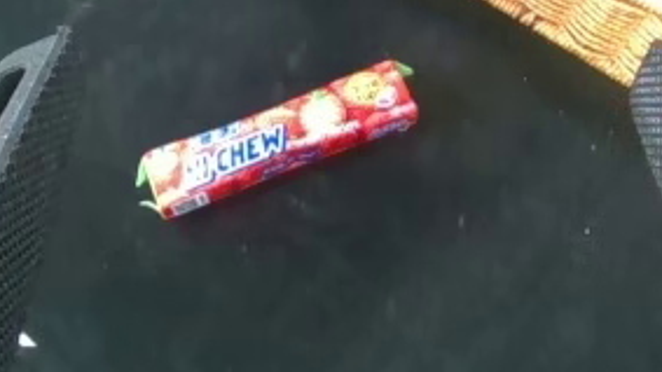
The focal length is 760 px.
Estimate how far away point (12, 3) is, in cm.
41.5
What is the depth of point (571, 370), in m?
0.312
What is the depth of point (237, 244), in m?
0.345
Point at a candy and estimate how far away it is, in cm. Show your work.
Location: (200, 169)
Edges: (152, 187), (408, 90)
Apparent size = sqrt((408 - 152)^2 + (187 - 90)^2) = 274 px
Real size ≈ 12.5 cm
Distance from the camera = focal length * real size / apparent size = 760 * 12.5 / 274 = 34.7 cm
